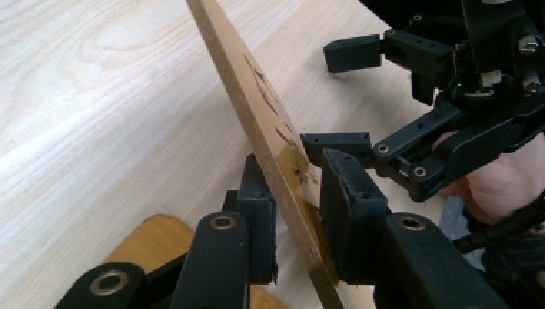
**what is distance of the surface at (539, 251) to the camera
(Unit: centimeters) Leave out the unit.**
19.5

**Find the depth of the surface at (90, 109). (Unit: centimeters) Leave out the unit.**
17.7

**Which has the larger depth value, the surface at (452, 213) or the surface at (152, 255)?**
surface at (452, 213)

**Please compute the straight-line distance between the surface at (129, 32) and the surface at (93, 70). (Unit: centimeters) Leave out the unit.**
3.8

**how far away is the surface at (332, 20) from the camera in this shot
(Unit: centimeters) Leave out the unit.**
28.7

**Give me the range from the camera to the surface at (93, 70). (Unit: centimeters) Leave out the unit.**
18.6

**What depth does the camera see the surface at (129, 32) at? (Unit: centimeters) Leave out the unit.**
20.5

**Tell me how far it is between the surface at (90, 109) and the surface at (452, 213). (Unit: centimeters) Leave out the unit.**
26.9

